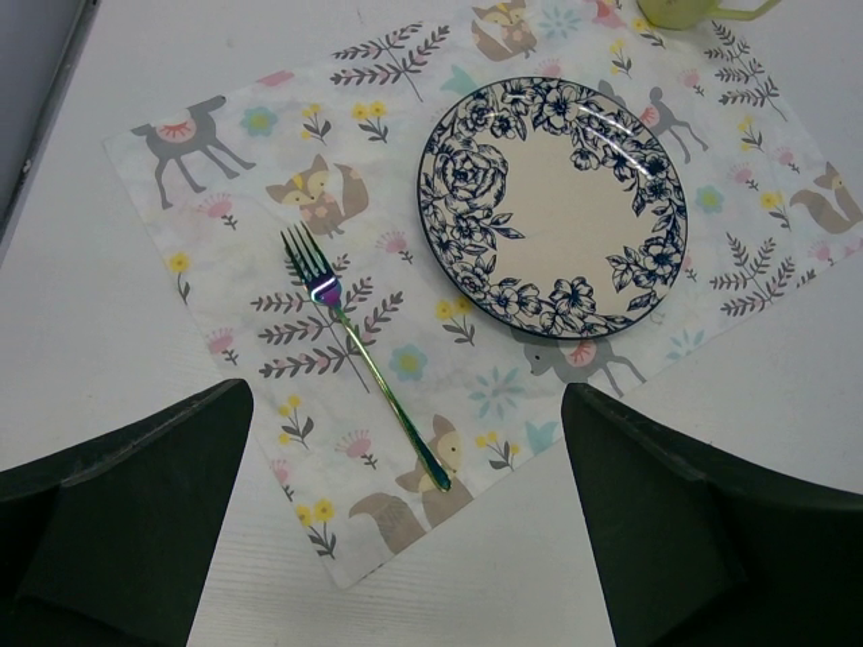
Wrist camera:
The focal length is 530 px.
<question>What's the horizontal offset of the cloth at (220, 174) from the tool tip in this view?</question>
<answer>14.4 cm left.</answer>
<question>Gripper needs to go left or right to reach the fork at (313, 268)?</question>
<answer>Left.</answer>
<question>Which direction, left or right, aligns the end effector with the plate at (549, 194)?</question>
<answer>Right.</answer>
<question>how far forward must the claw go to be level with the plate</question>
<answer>26.6 cm.</answer>
